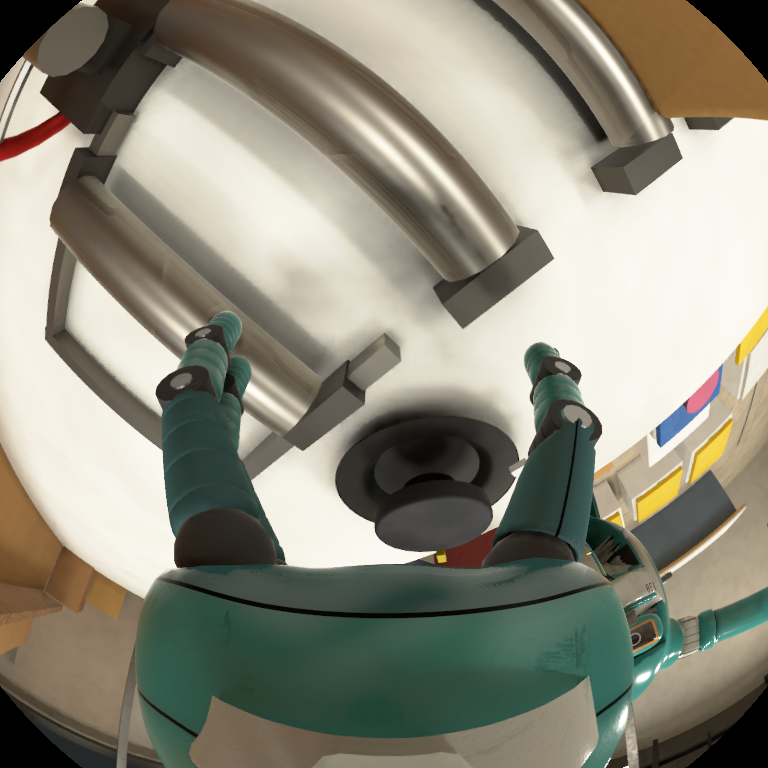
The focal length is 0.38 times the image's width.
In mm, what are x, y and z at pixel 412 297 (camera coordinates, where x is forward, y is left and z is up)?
(189, -19, 57)

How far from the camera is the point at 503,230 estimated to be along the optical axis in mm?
113

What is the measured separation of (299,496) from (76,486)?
648mm

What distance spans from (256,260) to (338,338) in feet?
0.263

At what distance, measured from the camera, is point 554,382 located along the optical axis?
0.314 feet

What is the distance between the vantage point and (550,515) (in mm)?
51

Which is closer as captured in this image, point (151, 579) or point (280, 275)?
point (280, 275)

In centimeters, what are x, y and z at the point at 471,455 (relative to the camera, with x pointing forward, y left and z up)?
(27.0, -8.4, -6.9)

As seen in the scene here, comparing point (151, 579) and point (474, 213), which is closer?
point (474, 213)

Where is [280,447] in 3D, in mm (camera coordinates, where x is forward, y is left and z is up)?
(239, 89, -55)

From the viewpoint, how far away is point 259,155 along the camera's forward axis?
0.131 metres

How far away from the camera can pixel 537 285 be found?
0.181 meters

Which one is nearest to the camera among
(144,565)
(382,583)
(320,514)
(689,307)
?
(382,583)

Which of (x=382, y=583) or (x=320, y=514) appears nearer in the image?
(x=382, y=583)

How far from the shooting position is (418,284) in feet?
0.603

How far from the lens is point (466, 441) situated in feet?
0.825

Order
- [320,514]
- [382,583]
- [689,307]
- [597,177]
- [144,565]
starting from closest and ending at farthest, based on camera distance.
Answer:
[382,583] < [597,177] < [689,307] < [320,514] < [144,565]

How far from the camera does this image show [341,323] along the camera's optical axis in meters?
0.199

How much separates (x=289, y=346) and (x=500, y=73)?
0.243 metres

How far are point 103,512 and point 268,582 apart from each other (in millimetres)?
857

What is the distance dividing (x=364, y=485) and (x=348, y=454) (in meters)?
0.054

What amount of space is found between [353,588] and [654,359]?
1.116 ft

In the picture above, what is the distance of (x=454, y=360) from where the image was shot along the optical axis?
0.216 metres
